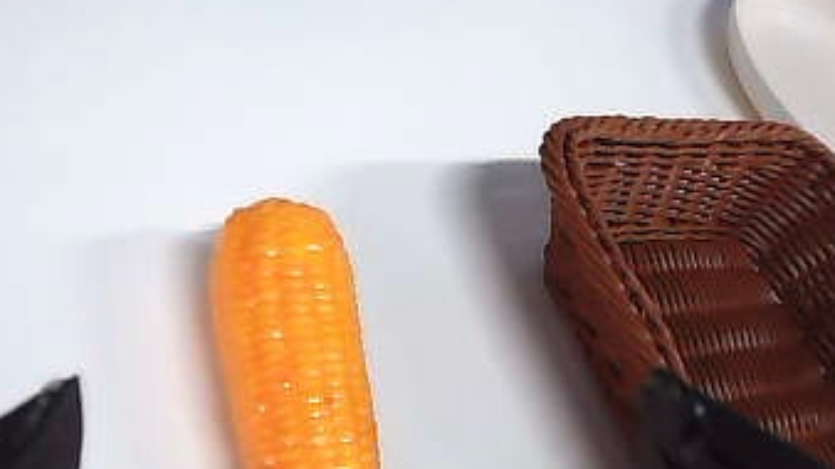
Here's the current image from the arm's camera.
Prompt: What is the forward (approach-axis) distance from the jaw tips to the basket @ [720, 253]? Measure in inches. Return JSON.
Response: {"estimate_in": 14.7}

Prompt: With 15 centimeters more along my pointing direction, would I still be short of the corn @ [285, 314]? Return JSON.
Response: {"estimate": true}

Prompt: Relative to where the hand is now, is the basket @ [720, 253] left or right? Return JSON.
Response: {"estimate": "right"}

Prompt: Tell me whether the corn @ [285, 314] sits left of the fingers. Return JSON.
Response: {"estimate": true}

